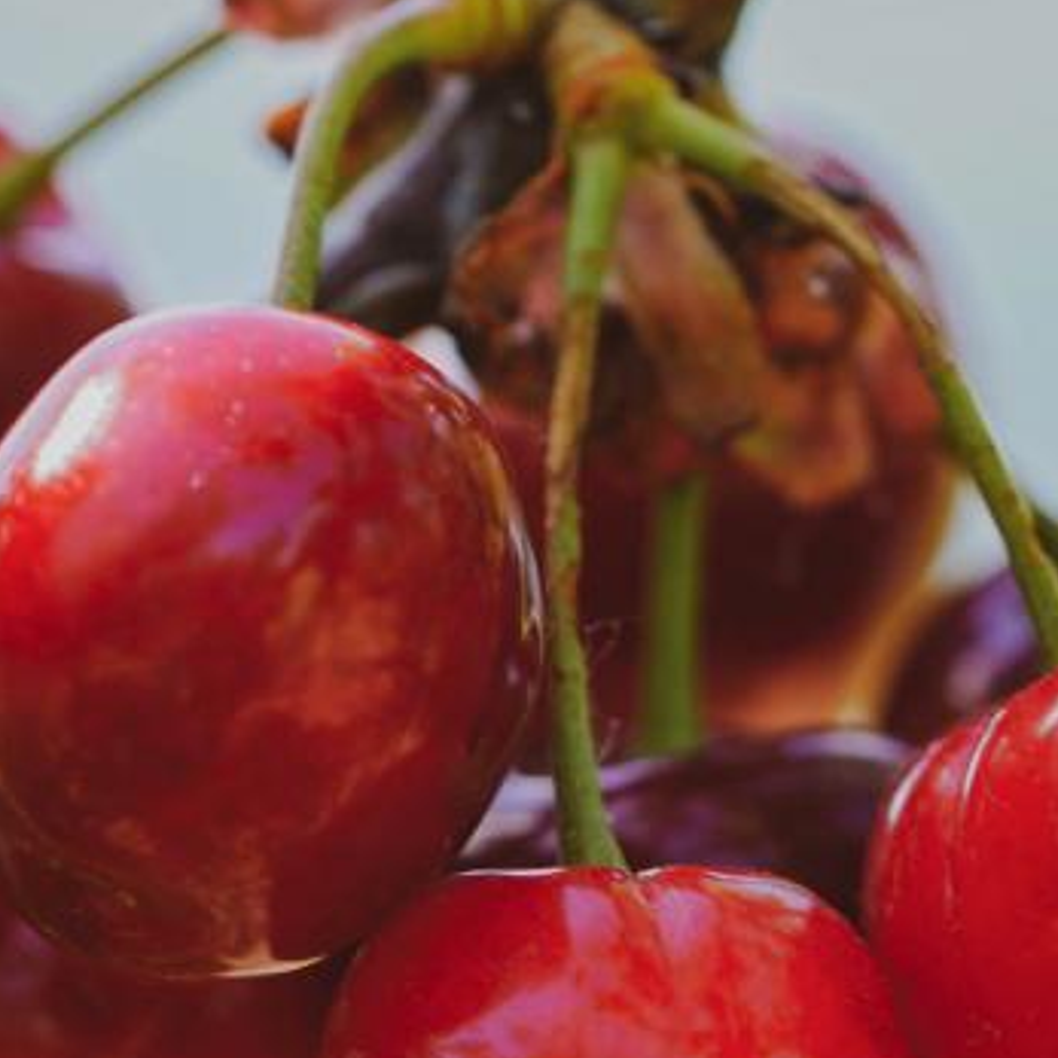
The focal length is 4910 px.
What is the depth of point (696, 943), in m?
0.17
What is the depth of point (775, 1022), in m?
0.17
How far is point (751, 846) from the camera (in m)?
0.19
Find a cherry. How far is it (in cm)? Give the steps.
Pixel: (233, 638)
Edge pixels: (129, 968), (330, 321)
Apparent size = √((330 − 129)² + (968 − 321)²) = 678 px
Real size ≈ 2.3 cm
Distance from the camera = focal length × real size / apparent size = 4910 × 2.3 / 678 = 16.7 cm
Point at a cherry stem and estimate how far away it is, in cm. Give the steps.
Pixel: (568, 498)
Edge pixels: (574, 864), (586, 138)
Apparent size = √((586 − 574)² + (864 − 138)²) = 726 px
Real size ≈ 2.6 cm
Distance from the camera = focal length × real size / apparent size = 4910 × 2.6 / 726 = 17.6 cm
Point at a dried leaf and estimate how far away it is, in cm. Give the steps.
Pixel: (687, 309)
Edge pixels: (641, 169), (730, 434)
Apparent size = √((730 − 641)² + (434 − 169)²) = 280 px
Real size ≈ 1.1 cm
Distance from the camera = focal length × real size / apparent size = 4910 × 1.1 / 280 = 19.3 cm
